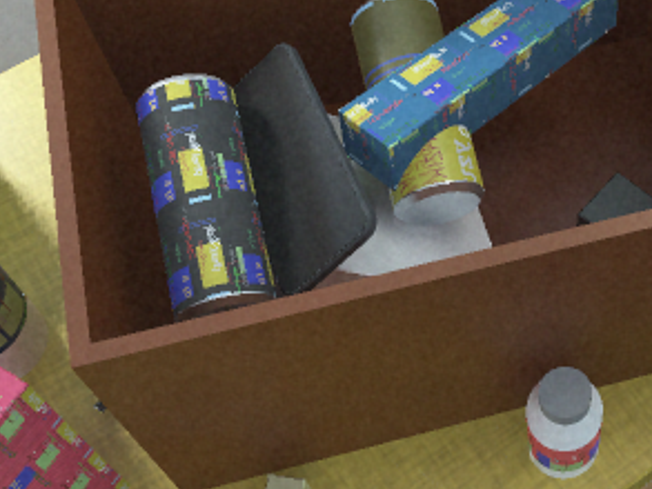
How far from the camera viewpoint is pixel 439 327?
2.279 feet

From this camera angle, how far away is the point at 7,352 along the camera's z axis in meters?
0.865

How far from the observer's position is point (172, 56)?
2.854 ft

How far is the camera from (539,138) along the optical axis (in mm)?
914

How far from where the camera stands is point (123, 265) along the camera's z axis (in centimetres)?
77.0

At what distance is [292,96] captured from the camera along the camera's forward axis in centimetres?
74.9
